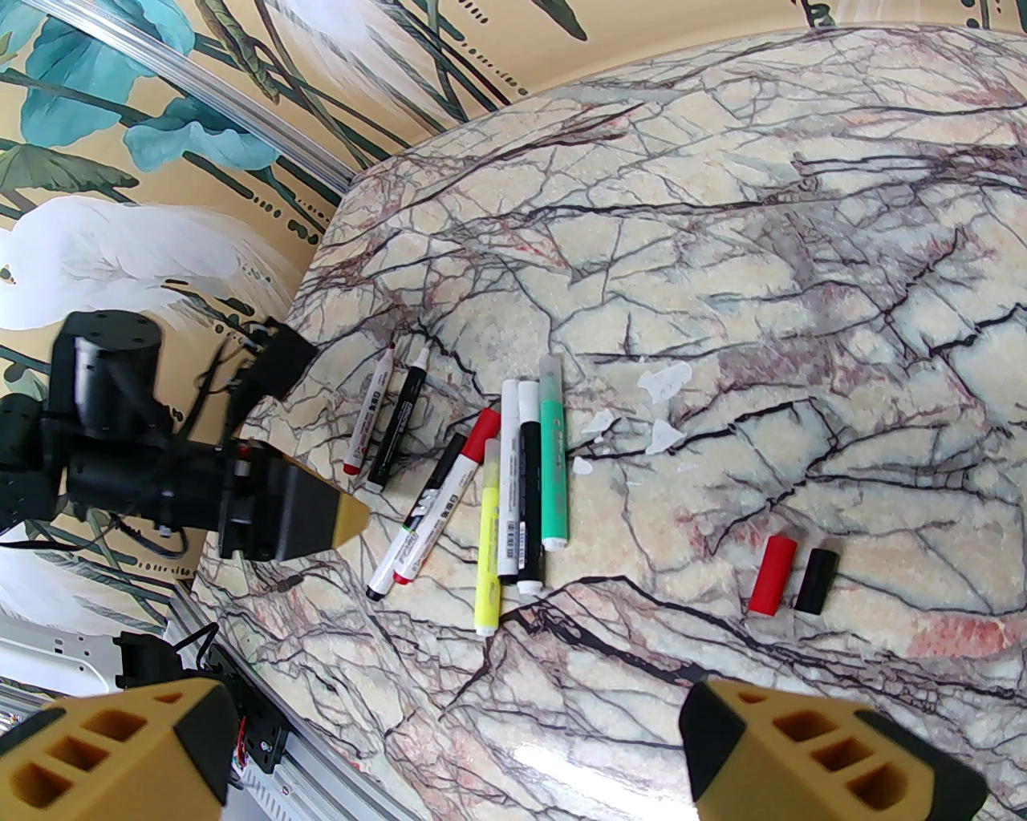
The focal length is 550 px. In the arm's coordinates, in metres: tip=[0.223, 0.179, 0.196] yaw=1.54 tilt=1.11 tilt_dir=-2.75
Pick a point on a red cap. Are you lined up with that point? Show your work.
Red cap: at (773, 576)
Going straight down, the gripper lands at: (725, 655)
Error right in the image ≈ 0.031 m
Error up in the image ≈ 0.033 m
Image right, in the arm's axes = (cos(yaw), sin(yaw)) = (cos(1.54), sin(1.54)) = (0.031, 1.000)
Image up, in the arm's axes = (-sin(yaw), cos(yaw)) = (-1.000, 0.031)
Move = error right * image right + error up * image up = 0.031 * (0.031, 1.000) + 0.033 * (-1.000, 0.031) = (-0.032, 0.032) m
Target = tip + move = (0.223, 0.179) + (-0.032, 0.032) = (0.191, 0.211) m
Distance to move = sqrt((-0.032)^2 + 0.032^2) = 0.045 m
Lined up (within 0.02 m)? 0.045 >= 0.02, so no
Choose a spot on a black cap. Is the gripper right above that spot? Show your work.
Black cap: at (817, 582)
Going straight down, the gripper lands at: (725, 655)
Error right in the image ≈ 0.053 m
Error up in the image ≈ 0.025 m
Image right, in the arm's axes = (cos(yaw), sin(yaw)) = (cos(1.54), sin(1.54)) = (0.031, 1.000)
Image up, in the arm's axes = (-sin(yaw), cos(yaw)) = (-1.000, 0.031)
Move = error right * image right + error up * image up = 0.053 * (0.031, 1.000) + 0.025 * (-1.000, 0.031) = (-0.023, 0.054) m
Target = tip + move = (0.223, 0.179) + (-0.023, 0.054) = (0.200, 0.233) m
Distance to move = sqrt((-0.023)^2 + 0.054^2) = 0.059 m
Lined up (within 0.02 m)? 0.059 >= 0.02, so no
